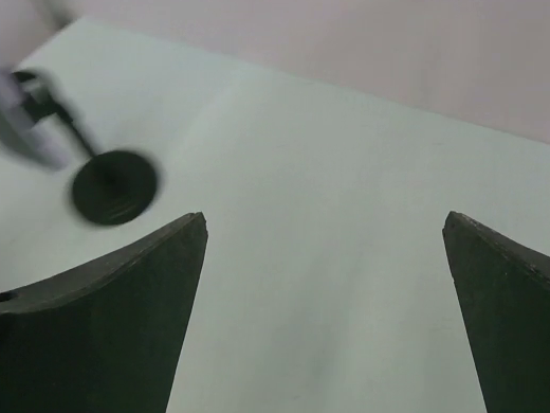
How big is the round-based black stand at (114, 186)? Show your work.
Physical size ≈ 9.9 cm
Endpoints: (84, 217), (143, 158)
Size in pixels = √((143 − 84)² + (217 − 158)²) = 83 px
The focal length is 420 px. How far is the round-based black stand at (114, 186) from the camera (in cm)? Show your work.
Distance from the camera = focal length × physical size ÷ size in pixels = 420 × 9.9 ÷ 83 = 50.1 cm
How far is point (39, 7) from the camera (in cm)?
73.0
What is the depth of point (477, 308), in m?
0.118
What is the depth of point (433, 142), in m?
0.568
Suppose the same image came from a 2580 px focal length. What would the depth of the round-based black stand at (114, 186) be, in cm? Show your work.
Distance from the camera = focal length × physical size ÷ size in pixels = 2580 × 9.9 ÷ 83 = 307.7 cm
